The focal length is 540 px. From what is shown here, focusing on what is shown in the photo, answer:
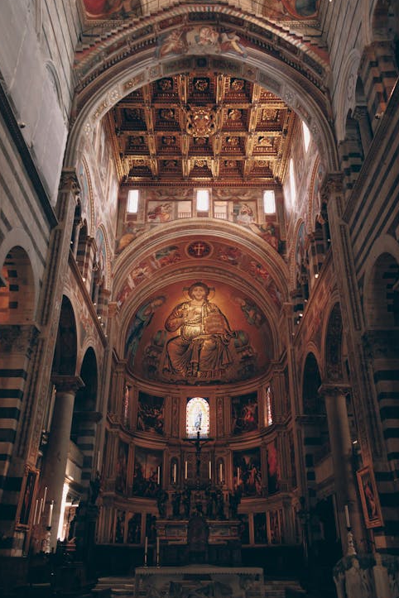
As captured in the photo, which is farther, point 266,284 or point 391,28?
point 266,284

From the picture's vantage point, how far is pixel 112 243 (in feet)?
83.3

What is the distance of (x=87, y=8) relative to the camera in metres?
19.2

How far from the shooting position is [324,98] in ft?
58.4

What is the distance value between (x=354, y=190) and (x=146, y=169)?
15528mm

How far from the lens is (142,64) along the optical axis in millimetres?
19128

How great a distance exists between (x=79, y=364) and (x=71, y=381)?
1.06 metres

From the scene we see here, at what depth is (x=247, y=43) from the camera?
19221 mm

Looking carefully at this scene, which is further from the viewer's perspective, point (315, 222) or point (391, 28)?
point (315, 222)

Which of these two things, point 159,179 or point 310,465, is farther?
point 159,179

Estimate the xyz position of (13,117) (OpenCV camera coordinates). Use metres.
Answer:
(-3.86, -3.79, 11.11)

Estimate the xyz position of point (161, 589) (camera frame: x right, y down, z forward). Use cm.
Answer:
(-85, 653, 1205)

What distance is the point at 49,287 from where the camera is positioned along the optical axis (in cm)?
1428

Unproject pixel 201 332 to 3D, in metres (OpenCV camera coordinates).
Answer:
(0.12, 1.96, 30.86)

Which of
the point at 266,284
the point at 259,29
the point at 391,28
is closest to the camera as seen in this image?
the point at 391,28

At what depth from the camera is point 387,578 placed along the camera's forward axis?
10538 millimetres

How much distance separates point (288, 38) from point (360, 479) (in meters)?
14.6

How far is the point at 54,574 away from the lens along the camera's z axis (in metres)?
11.7

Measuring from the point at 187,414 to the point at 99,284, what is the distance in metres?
10.9

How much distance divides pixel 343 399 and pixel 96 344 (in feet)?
32.0

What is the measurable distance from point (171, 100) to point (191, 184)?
16.8 feet

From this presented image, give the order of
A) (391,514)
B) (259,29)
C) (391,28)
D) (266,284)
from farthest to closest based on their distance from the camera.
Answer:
(266,284)
(259,29)
(391,28)
(391,514)

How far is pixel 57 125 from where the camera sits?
15.9 meters
